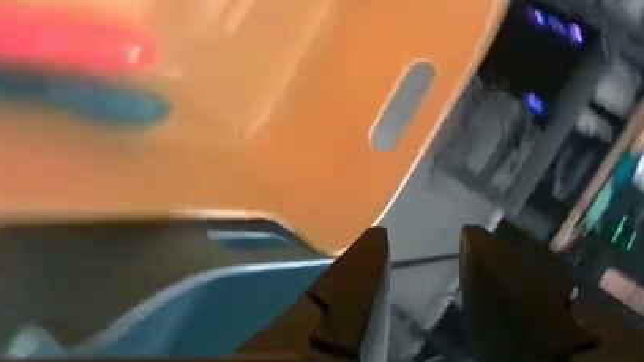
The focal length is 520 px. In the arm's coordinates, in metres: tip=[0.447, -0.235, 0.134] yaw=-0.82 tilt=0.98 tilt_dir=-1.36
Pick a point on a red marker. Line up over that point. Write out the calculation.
Red marker: pixel (8, 32)
Going straight down, the gripper lands at: (95, 38)
Offset right in the image ≈ -0.022 m
Offset up in the image ≈ 0.012 m
Image right, in the arm's axes = (cos(yaw), sin(yaw)) = (cos(-0.82), sin(-0.82)) = (0.682, -0.731)
Image up, in the arm's axes = (-sin(yaw), cos(yaw)) = (0.731, 0.682)
Move = offset right × image right + offset up × image up = -0.022 × (0.682, -0.731) + 0.012 × (0.731, 0.682) = (-0.006, 0.024) m
Target = tip + move = (0.447, -0.235) + (-0.006, 0.024) = (0.441, -0.211) m
Length of the move = √((-0.006)² + 0.024²) = 0.025 m
Already lined up (within 0.02 m)? 0.025 ≥ 0.02, so no
